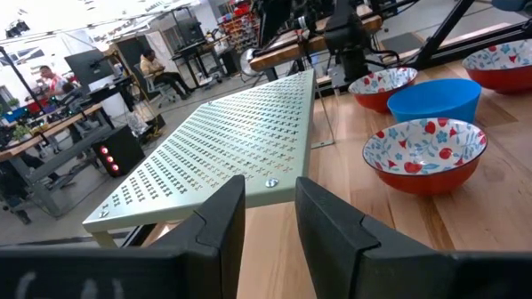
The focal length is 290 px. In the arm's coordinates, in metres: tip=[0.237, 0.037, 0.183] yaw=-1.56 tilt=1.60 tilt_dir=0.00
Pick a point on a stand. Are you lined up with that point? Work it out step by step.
Stand: pixel (221, 148)
Spot straight below the gripper: below the picture
Gap right in the picture ≈ -0.059 m
Gap up in the picture ≈ 0.201 m
Picture right, in the arm's axes = (cos(yaw), sin(yaw)) = (cos(-1.56), sin(-1.56)) = (0.011, -1.000)
Picture up, in the arm's axes = (-sin(yaw), cos(yaw)) = (1.000, 0.011)
Move = gap right × picture right + gap up × picture up = -0.059 × (0.011, -1.000) + 0.201 × (1.000, 0.011) = (0.200, 0.061) m
Goal = tip + move = (0.237, 0.037) + (0.200, 0.061) = (0.437, 0.098) m
Distance to move = √(0.200² + 0.061²) = 0.209 m
Lined up (within 0.02 m)? 0.209 ≥ 0.02, so no
